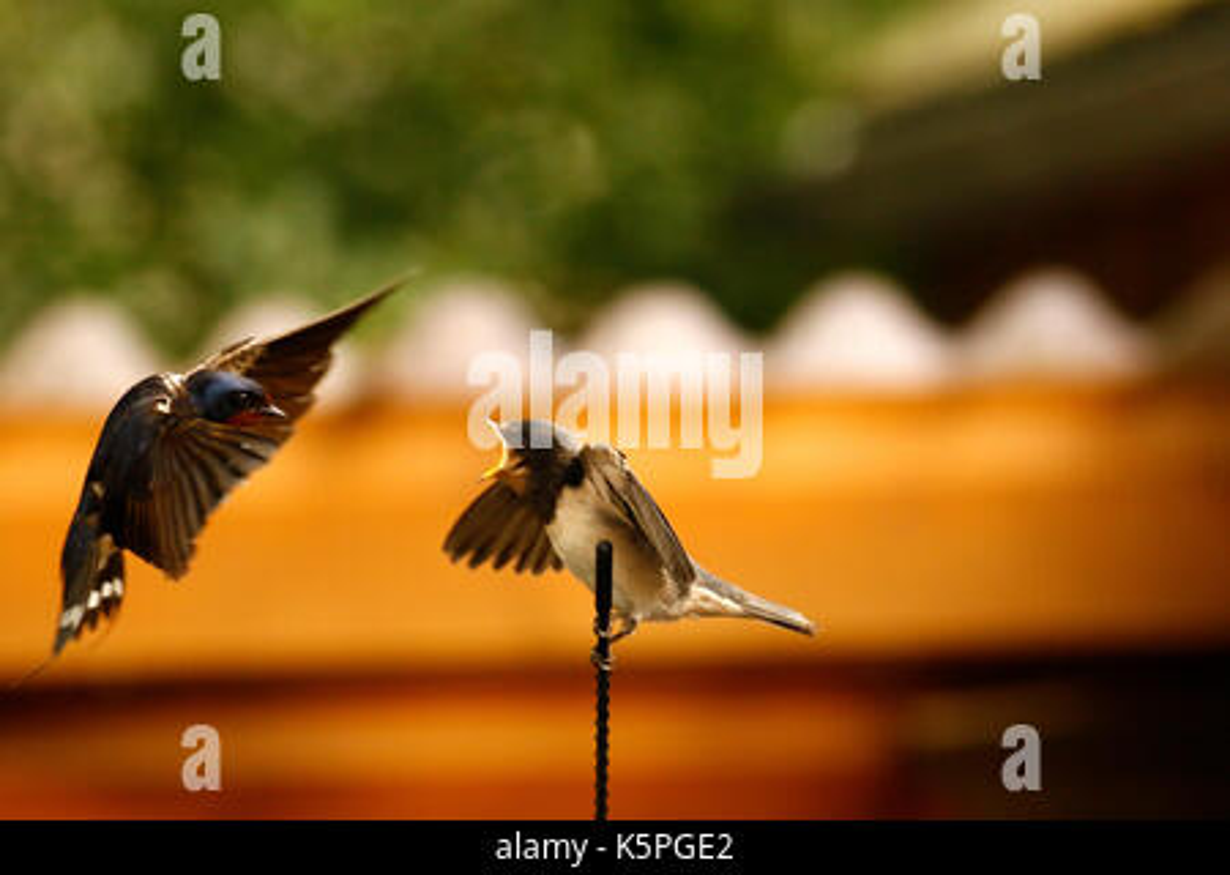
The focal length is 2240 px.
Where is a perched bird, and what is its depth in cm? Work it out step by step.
Pixel: (586, 515)
Edge pixels: (485, 474), (813, 633)
Apparent size = √((813 - 485)² + (633 - 474)²) = 365 px
Real size ≈ 14.9 cm
Depth = focal length × real size / apparent size = 2240 × 14.9 / 365 = 91.4 cm
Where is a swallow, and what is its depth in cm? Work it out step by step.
Pixel: (187, 458)
Edge pixels: (53, 654), (394, 283)
Apparent size = √((394 - 53)² + (654 - 283)²) = 504 px
Real size ≈ 19.7 cm
Depth = focal length × real size / apparent size = 2240 × 19.7 / 504 = 87.6 cm
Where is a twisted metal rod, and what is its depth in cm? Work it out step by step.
Pixel: (602, 679)
Edge pixels: (599, 821), (602, 542)
Apparent size = √((602 - 599)² + (821 - 542)²) = 279 px
Real size ≈ 11.3 cm
Depth = focal length × real size / apparent size = 2240 × 11.3 / 279 = 90.7 cm
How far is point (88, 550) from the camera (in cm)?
85.8
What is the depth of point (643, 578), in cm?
92.3
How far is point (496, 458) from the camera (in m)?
0.92
